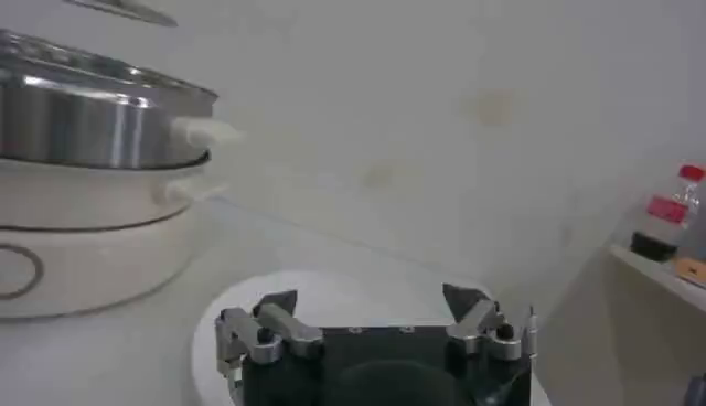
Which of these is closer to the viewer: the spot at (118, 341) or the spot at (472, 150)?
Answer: spot at (118, 341)
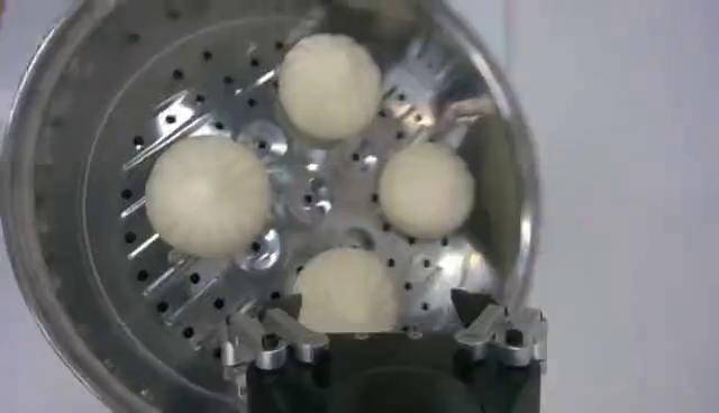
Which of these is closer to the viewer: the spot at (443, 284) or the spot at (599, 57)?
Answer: spot at (443, 284)
